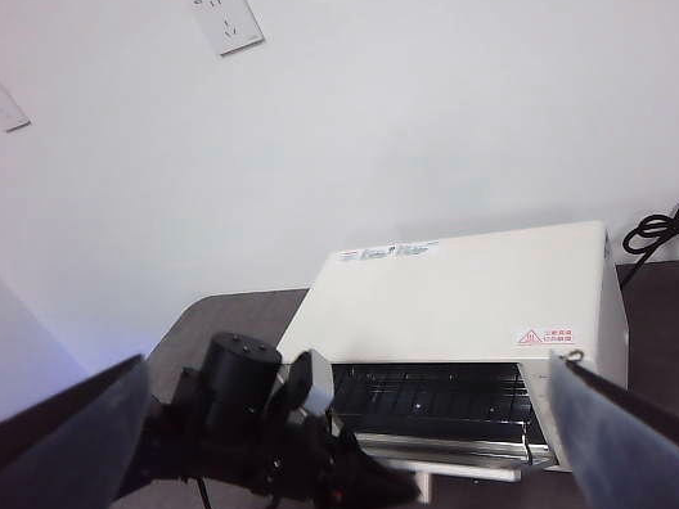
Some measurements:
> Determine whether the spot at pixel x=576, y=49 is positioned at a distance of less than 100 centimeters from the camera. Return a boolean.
True
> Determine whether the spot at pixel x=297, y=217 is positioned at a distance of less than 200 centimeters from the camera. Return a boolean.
True
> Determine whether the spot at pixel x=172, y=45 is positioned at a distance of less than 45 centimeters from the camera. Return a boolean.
False
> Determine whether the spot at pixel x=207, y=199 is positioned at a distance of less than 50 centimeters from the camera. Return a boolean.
False
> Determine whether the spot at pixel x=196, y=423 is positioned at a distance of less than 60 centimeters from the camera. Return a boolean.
True
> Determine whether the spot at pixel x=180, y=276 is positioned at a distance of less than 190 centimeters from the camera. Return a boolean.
True
